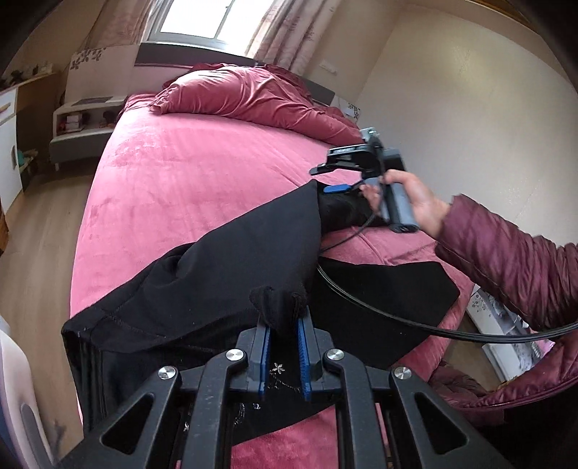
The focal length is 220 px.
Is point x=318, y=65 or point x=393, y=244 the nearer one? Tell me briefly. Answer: point x=393, y=244
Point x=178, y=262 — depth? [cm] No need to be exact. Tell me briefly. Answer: 25 cm.
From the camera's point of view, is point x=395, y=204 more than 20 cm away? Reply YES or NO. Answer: YES
